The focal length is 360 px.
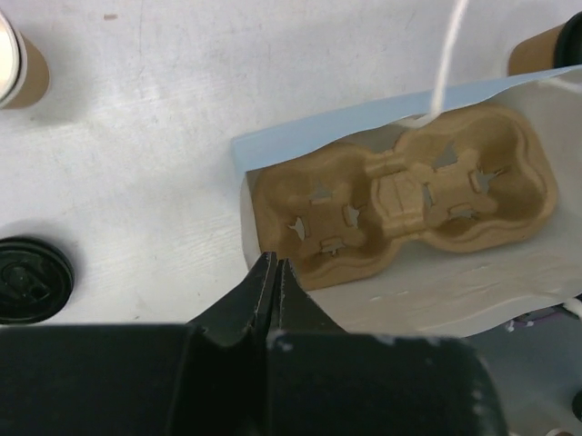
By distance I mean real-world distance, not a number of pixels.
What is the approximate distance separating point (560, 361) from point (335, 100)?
0.609 meters

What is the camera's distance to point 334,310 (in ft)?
0.773

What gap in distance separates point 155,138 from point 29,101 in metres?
0.111

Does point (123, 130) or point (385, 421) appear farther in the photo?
point (123, 130)

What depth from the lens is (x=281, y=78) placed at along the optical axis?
0.395 m

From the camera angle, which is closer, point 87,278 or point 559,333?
point 87,278

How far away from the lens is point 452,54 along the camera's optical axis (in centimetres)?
44.1

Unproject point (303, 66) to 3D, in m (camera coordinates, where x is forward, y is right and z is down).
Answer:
(0.398, 0.016, -0.174)

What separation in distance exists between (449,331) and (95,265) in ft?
1.161

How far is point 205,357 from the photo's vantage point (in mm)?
41

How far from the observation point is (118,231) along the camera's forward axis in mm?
385

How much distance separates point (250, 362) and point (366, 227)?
0.241 metres

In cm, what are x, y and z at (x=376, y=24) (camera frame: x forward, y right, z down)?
(40.9, 10.0, -22.7)

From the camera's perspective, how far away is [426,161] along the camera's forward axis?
0.913ft

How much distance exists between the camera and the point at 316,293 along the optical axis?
254mm

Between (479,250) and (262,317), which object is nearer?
(262,317)

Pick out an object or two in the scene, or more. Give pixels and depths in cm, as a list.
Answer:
- lidless kraft cup (18, 68): 25.4 cm
- brown pulp cup carrier (400, 194): 26.5 cm

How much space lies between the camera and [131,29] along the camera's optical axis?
348 millimetres
